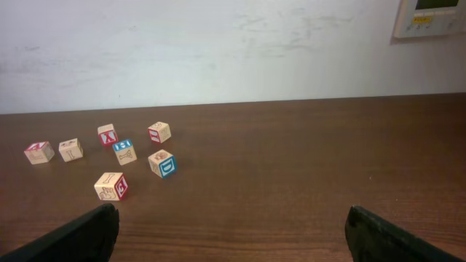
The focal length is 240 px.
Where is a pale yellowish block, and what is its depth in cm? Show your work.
Position in the image: (70, 149)
Endpoints: (68, 141), (73, 160)
Size in pixels = √((73 − 68)² + (160 − 141)²) = 20 px
Real size ≈ 3.7 cm
Depth = focal length × real size / size in pixels = 240 × 3.7 / 20 = 44.4 cm
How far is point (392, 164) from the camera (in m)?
0.38
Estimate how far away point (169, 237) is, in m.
0.29
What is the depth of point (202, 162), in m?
0.42
